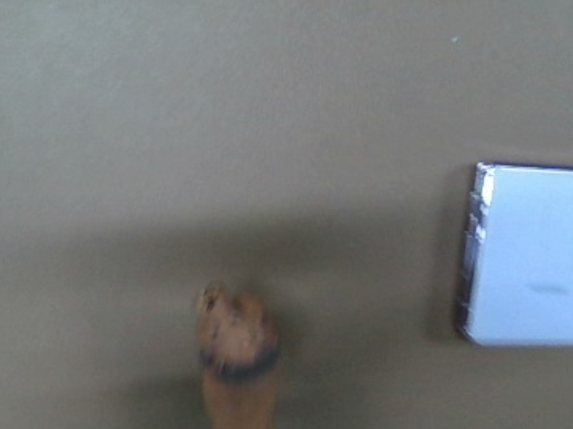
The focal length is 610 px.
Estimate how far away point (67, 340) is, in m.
0.277
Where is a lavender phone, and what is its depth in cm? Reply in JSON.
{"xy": [547, 256], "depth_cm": 27.2}
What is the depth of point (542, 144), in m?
0.273
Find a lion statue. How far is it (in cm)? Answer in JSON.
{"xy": [241, 397], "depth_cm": 23.9}
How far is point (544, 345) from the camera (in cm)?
29.5
